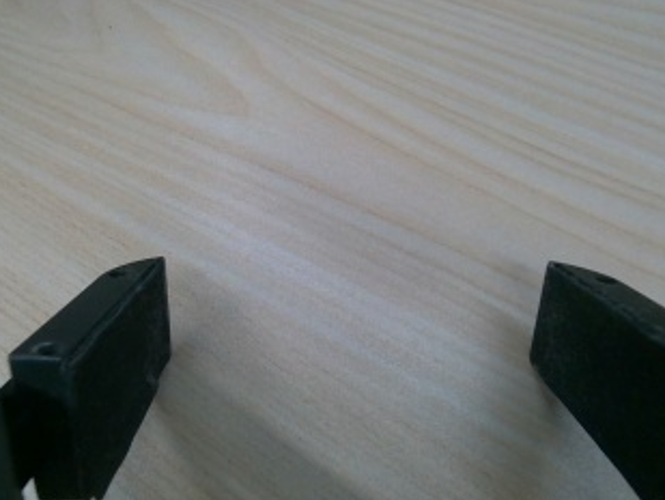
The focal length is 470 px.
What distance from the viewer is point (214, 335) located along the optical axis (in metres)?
0.103

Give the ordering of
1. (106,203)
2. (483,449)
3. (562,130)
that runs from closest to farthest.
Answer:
1. (483,449)
2. (106,203)
3. (562,130)

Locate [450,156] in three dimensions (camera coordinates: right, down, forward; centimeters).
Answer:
(3.3, -2.6, 13.2)

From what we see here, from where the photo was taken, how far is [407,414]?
0.098 m

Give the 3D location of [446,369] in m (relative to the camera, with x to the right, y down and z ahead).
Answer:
(0.024, 0.026, 0.103)

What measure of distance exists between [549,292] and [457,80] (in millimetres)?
86

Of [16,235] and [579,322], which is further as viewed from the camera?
[16,235]

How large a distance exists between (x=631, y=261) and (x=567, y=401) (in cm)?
5.0

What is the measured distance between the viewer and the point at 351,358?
103mm

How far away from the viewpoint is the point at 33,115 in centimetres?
13.2

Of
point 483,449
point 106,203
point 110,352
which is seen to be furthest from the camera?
point 106,203

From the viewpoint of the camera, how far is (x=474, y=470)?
0.306ft

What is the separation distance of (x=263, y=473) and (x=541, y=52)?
0.149 meters

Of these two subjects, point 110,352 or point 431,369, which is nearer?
point 110,352

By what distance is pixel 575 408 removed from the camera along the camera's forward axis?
0.082 meters

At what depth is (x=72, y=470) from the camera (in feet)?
0.190

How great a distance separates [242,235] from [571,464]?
86 millimetres

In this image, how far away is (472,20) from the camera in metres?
0.161

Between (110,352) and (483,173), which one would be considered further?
(483,173)

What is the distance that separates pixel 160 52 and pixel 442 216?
10.3cm

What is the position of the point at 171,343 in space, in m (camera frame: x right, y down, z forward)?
(-0.036, 0.021, 0.102)

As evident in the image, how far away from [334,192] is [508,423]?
67 millimetres

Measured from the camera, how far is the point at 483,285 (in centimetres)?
11.3
